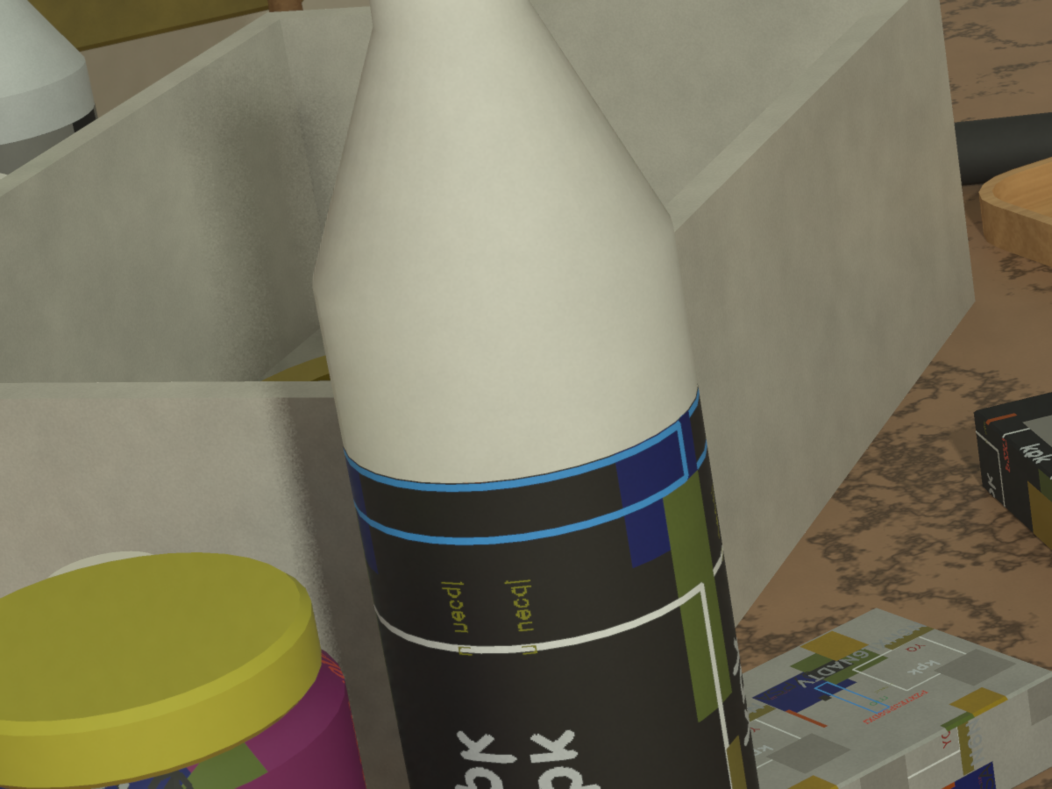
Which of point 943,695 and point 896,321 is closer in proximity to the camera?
point 943,695

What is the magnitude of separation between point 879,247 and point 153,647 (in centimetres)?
46.2

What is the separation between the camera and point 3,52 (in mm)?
1157

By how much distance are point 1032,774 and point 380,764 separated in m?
0.167

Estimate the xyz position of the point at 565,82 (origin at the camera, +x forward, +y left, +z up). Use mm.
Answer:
(645, -8, 63)

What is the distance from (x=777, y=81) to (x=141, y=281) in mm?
232

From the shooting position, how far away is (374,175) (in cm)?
64.2

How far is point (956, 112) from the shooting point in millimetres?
1357

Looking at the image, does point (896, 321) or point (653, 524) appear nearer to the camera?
point (653, 524)

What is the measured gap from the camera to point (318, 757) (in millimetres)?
625

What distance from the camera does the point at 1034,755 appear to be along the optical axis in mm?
804

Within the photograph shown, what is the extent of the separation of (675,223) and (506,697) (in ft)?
0.816

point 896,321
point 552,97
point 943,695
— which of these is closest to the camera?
point 552,97

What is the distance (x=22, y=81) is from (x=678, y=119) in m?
0.236

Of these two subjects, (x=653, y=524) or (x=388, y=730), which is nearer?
(x=653, y=524)

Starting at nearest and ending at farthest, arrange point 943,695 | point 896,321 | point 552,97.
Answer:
point 552,97 < point 943,695 < point 896,321

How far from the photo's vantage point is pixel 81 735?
601 mm

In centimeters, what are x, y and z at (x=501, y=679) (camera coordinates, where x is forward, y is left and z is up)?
(66.1, 0.5, -5.9)

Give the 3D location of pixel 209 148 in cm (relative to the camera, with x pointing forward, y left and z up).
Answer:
(114.1, 11.3, 8.7)

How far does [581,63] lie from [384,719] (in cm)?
38.4

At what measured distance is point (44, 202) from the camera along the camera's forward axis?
3.424 ft

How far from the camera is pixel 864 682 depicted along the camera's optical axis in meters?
0.814

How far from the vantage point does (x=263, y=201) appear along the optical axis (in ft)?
3.862
